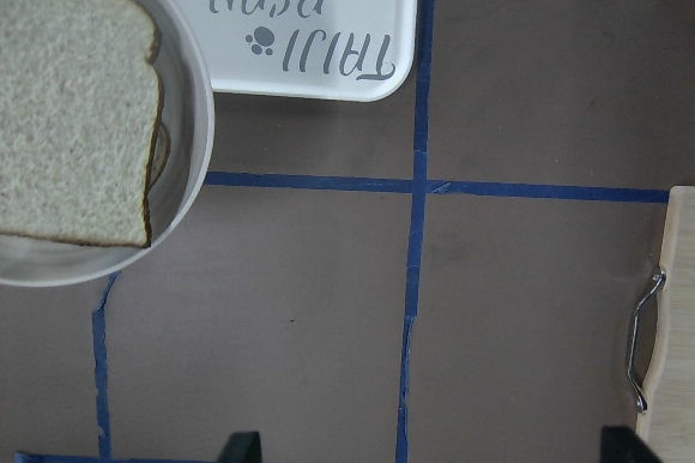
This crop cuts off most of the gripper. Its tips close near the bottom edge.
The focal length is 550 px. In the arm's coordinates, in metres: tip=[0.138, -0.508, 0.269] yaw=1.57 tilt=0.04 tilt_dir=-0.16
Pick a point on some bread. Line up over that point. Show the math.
Bread: pixel (80, 91)
Going straight down, the gripper lands at: (404, 272)
Error right in the picture ~ -0.155 m
Error up in the picture ~ 0.118 m
Picture right, in the arm's axes = (cos(yaw), sin(yaw)) = (cos(1.57), sin(1.57)) = (0.001, 1.000)
Picture up, in the arm's axes = (-sin(yaw), cos(yaw)) = (-1.000, 0.001)
Move = error right * picture right + error up * picture up = -0.155 * (0.001, 1.000) + 0.118 * (-1.000, 0.001) = (-0.118, -0.155) m
Target = tip + move = (0.138, -0.508) + (-0.118, -0.155) = (0.020, -0.663) m
Length of the move = sqrt((-0.118)**2 + (-0.155)**2) = 0.195 m
Already lined up (within 0.02 m)? 0.195 >= 0.02, so no
